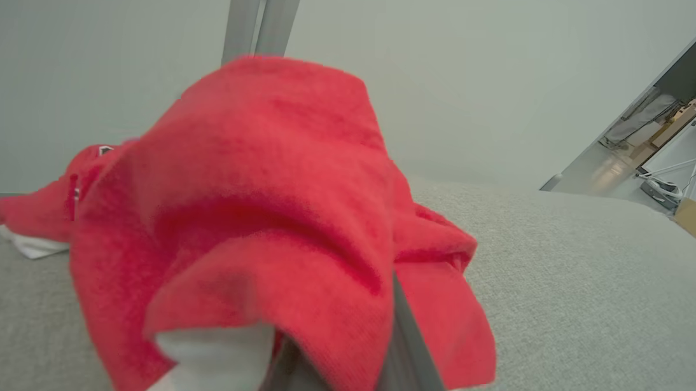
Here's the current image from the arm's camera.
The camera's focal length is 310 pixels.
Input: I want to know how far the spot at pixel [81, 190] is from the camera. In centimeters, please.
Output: 12.7
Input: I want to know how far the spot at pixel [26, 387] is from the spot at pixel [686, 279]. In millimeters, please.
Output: 611
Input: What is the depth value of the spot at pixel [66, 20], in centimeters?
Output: 31.6
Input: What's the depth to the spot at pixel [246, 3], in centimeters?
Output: 37.3
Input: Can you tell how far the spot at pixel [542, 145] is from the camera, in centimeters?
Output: 83.1
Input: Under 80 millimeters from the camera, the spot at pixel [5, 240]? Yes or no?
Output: No.
